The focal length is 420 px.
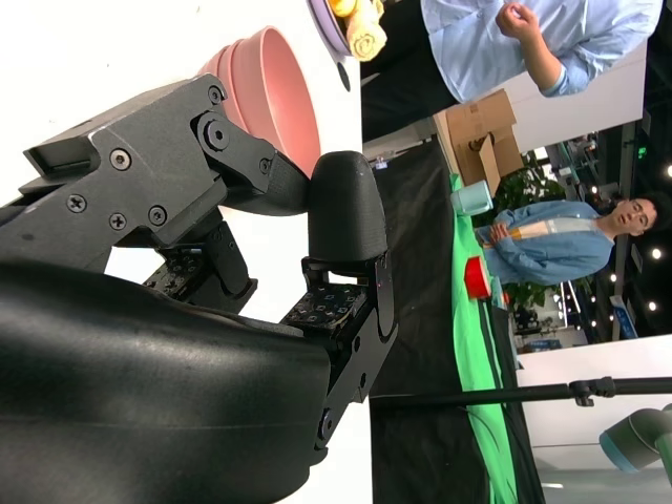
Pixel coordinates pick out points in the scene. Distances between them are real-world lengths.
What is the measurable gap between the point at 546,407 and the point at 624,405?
1.061 feet

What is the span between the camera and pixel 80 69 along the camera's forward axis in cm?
25.8

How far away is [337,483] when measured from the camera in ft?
1.417

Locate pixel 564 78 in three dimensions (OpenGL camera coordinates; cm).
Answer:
(60.9, 47.7, -110.6)

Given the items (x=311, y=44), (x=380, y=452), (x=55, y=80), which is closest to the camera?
(x=55, y=80)

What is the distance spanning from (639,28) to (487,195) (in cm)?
55.9

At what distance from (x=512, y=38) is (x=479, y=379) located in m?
0.868

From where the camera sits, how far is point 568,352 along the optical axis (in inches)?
78.54

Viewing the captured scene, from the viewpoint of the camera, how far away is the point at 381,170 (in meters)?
1.147

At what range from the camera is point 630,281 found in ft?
15.203

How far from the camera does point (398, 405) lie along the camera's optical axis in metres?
0.837

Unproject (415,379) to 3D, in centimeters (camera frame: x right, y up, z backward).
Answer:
(16.1, -26.4, -87.4)

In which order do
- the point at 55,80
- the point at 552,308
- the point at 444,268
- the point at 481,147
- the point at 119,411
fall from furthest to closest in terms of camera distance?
the point at 552,308
the point at 481,147
the point at 444,268
the point at 55,80
the point at 119,411

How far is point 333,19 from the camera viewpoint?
67.0 cm

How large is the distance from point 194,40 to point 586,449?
2222 mm

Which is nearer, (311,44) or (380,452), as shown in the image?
(311,44)

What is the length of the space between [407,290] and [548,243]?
1.165 meters

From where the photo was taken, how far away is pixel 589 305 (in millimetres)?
4693

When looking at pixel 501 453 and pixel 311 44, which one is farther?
pixel 501 453

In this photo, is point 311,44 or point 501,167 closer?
point 311,44

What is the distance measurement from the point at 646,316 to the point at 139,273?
5.649 meters

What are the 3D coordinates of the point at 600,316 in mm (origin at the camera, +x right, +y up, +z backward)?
(2971, -703, -4667)

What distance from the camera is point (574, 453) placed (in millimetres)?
1870
